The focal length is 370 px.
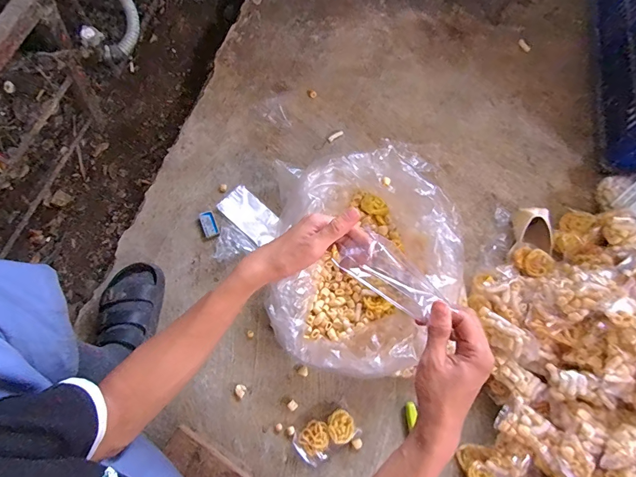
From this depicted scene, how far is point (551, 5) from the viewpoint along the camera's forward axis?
100.7cm

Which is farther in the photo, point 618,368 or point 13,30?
point 618,368

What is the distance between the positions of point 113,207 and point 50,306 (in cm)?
45.0

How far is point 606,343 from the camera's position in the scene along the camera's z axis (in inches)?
24.50

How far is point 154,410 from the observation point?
0.394m

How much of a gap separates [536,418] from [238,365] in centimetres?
49.3

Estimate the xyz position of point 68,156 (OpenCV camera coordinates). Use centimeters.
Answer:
(-57.9, -19.0, 79.2)

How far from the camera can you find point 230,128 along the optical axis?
2.682 feet

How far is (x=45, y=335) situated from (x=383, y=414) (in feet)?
1.798

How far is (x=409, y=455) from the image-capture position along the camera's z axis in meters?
0.378

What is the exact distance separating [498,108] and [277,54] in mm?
528

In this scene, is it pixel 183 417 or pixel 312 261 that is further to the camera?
pixel 183 417

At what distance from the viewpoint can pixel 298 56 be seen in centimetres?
89.2

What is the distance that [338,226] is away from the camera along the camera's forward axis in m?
0.396

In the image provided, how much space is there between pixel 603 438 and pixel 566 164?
536 millimetres

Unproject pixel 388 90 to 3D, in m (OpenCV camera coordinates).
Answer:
(0.160, -0.348, 0.886)

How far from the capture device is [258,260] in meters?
0.409

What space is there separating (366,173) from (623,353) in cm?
47.0

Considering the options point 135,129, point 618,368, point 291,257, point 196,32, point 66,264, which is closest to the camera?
point 291,257

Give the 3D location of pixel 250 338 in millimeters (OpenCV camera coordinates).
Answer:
(-130, 189, 682)

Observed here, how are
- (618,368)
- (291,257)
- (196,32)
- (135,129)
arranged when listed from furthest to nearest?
1. (196,32)
2. (135,129)
3. (618,368)
4. (291,257)

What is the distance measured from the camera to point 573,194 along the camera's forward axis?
0.836 m

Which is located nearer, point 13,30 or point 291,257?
point 291,257
